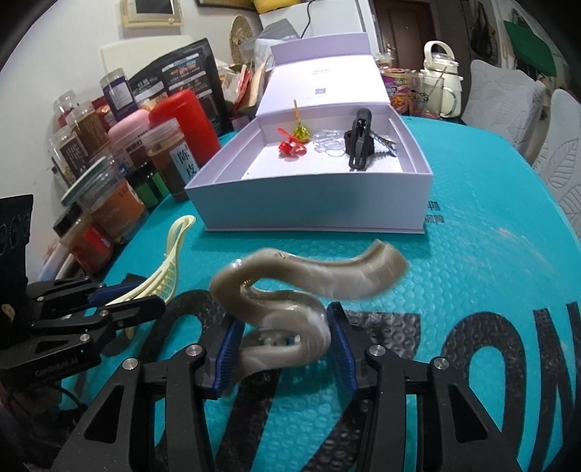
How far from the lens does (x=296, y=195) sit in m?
0.174

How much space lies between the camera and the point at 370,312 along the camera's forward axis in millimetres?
136

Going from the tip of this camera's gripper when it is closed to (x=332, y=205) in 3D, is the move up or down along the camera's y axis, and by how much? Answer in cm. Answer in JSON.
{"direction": "up", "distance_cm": 7.0}

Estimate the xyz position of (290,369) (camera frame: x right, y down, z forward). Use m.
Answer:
(0.003, 0.075, 0.123)

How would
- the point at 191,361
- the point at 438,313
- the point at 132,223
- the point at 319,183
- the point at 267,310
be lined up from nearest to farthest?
1. the point at 191,361
2. the point at 267,310
3. the point at 438,313
4. the point at 319,183
5. the point at 132,223

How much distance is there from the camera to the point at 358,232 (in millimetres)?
184

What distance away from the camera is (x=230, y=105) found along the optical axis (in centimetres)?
41.9

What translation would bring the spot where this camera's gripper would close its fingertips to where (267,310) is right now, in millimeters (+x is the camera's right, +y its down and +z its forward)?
(-9, -11, -39)

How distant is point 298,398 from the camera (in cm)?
11.0

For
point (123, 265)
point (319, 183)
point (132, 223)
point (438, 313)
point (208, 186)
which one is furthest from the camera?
point (132, 223)

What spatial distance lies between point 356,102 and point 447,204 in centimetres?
20.7

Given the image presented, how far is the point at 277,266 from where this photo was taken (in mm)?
89

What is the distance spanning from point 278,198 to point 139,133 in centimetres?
34.9

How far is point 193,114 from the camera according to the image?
1.057ft

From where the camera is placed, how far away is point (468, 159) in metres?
0.218

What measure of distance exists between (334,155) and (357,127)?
0.052 m

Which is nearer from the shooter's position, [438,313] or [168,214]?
[438,313]

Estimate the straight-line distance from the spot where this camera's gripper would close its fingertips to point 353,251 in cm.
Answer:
7.6

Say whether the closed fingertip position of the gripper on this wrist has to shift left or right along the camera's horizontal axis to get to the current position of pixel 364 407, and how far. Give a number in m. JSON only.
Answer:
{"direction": "right", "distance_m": 0.043}

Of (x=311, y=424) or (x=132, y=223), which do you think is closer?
(x=311, y=424)

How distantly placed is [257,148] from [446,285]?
319 millimetres

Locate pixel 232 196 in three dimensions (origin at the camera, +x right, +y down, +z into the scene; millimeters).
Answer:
(-47, -46, 191)

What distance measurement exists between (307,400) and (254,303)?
0.239ft

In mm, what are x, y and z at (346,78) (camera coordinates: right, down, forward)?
(108, -299, 301)

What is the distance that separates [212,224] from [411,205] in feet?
0.629

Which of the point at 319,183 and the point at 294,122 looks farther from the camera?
the point at 294,122

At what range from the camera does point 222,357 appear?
0.073 metres
